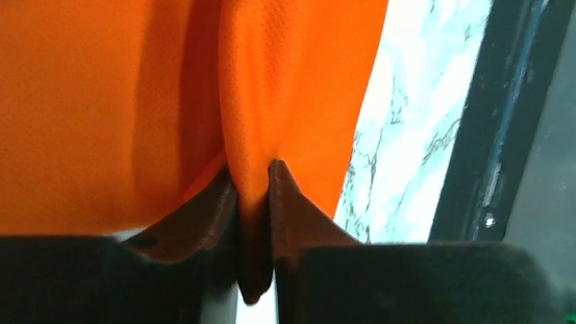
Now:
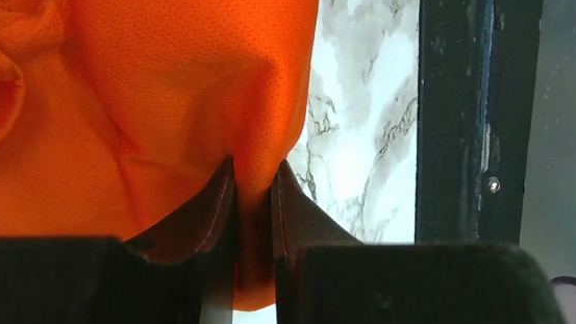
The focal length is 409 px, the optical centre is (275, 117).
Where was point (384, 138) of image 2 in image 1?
[430, 147]
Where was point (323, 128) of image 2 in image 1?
[395, 119]
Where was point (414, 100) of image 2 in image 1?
[457, 121]
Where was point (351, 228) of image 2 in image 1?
[387, 222]
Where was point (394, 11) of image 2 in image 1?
[465, 37]
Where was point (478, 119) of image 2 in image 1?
[490, 157]
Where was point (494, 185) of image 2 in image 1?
[488, 221]
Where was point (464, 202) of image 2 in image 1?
[464, 229]
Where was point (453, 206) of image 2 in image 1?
[457, 231]
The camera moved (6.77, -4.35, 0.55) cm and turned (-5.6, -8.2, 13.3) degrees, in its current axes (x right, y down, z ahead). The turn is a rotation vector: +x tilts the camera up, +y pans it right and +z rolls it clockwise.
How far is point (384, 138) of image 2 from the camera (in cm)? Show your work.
In image 1: (430, 147)
Lens distortion: small
Without the rotation = (430, 147) rotated by (5.6, 8.2, -13.3) degrees = (499, 62)
Parallax in x = 499 - 384 = 115 px
Pixels from centre = 499 - 275 = 224 px
Depth = (focal length · move right - pixels from centre · move ahead) / parallax = (409 · 6.77 - 224 · 0.55) / 115 = (2768.93 - 123.2) / 115 = 2645.73 / 115 = 23.0 cm
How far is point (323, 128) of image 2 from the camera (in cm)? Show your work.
In image 1: (395, 119)
Lens distortion: small
Without the rotation = (395, 119) rotated by (5.6, 8.2, -13.3) degrees = (455, 42)
Parallax in x = 455 - 323 = 132 px
Pixels from centre = 455 - 275 = 180 px
Depth = (focal length · move right - pixels from centre · move ahead) / parallax = (409 · 6.77 - 180 · 0.55) / 132 = (2768.93 - 99) / 132 = 2669.93 / 132 = 20.2 cm
